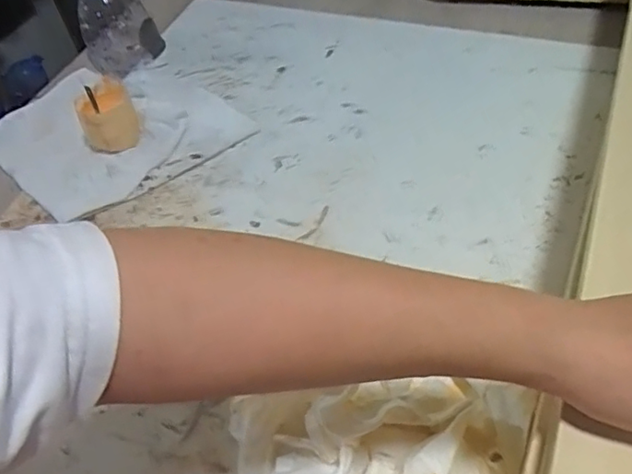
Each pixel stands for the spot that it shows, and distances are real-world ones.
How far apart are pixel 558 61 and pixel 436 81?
152 mm

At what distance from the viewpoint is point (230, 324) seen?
21.6 cm

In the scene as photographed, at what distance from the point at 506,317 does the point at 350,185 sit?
0.382 m

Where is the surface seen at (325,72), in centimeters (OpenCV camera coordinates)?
(1.2, -20.7, 72.6)

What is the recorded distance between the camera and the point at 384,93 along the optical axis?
0.673m

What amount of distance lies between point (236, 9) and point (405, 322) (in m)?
0.710

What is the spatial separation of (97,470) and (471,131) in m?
0.486

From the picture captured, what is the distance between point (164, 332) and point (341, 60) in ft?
1.942

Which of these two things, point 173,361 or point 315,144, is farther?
point 315,144

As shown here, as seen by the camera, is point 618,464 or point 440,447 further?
point 440,447

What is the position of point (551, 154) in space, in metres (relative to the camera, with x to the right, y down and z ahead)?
(0.244, -0.086, 0.598)

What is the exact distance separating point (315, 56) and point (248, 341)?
23.35 inches

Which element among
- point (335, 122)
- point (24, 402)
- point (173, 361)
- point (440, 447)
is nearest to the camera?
point (24, 402)

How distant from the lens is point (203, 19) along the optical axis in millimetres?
806

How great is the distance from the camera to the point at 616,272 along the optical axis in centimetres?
32.2

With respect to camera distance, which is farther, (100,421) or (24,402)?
(100,421)

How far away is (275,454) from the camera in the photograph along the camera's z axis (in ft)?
1.315

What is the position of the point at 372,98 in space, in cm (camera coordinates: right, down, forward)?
(6.6, -16.2, 67.3)

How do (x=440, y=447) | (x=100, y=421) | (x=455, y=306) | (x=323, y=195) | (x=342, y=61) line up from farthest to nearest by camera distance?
(x=342, y=61), (x=323, y=195), (x=100, y=421), (x=440, y=447), (x=455, y=306)

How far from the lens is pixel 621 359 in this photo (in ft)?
0.754

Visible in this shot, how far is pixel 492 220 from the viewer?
54.8cm

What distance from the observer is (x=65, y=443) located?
452 millimetres

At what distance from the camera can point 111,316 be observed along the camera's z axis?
0.207m
